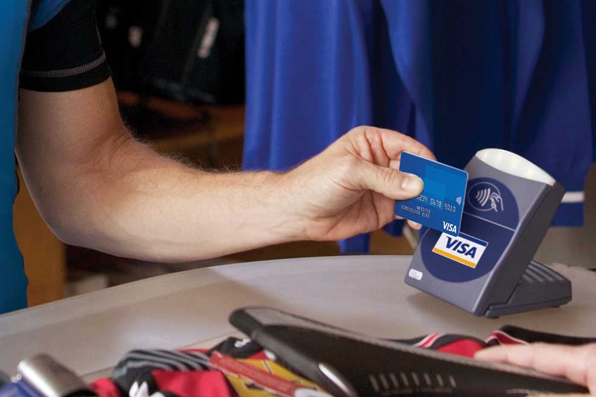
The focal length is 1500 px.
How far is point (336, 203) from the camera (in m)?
1.271
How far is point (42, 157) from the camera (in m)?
1.442
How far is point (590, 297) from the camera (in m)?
1.303
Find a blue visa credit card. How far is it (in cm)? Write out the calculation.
Location: (435, 194)
Endpoints: (417, 156), (451, 233)
Span in the image = √((451 - 417)² + (233 - 156)²) = 84 px
True span ≈ 6.9 cm
Distance from the camera = focal length × true span / span in the image = 1500 × 6.9 / 84 = 123.2 cm
